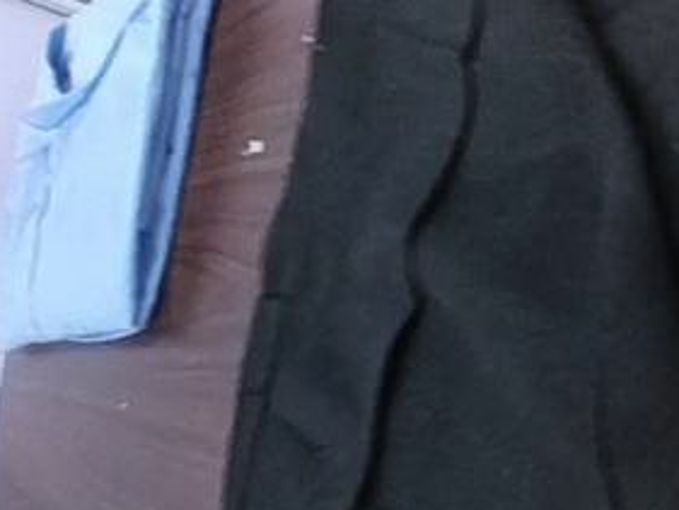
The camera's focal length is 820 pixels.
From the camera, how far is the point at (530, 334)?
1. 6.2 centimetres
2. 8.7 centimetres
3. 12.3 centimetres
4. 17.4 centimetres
4. 17.4 centimetres
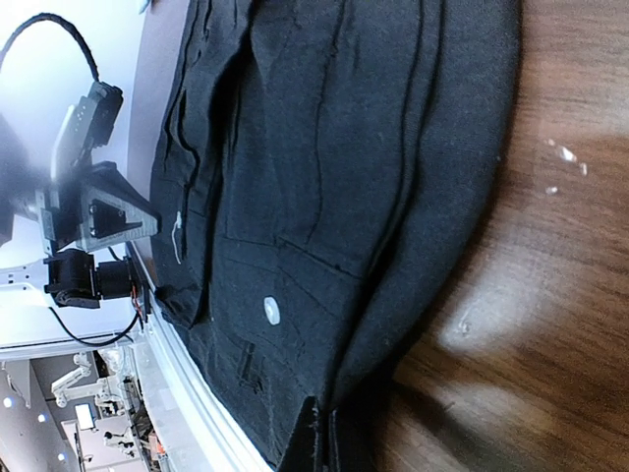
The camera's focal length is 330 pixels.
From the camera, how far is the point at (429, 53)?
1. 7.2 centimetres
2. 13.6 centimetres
1. 7.2 centimetres
